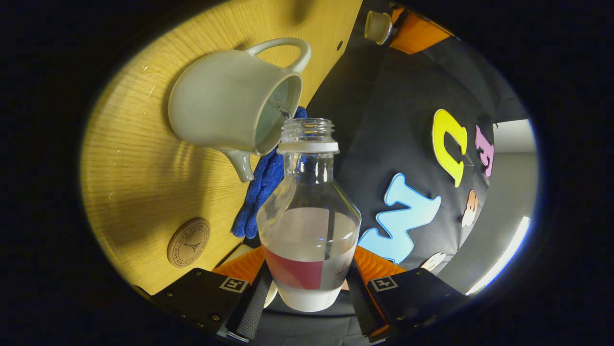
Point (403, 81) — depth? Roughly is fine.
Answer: approx. 15 in
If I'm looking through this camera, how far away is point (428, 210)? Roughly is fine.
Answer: approx. 17 in
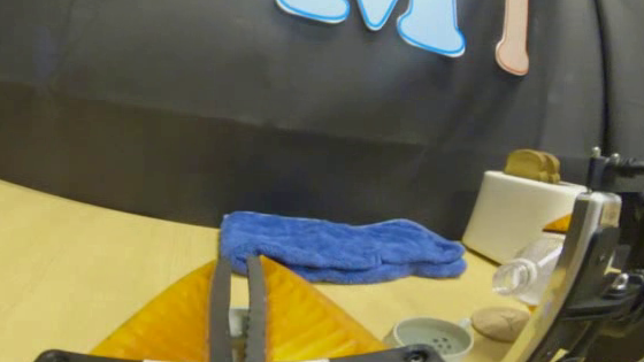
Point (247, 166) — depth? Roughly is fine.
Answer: approx. 21 in
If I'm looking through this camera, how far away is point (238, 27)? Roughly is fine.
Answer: approx. 19 in
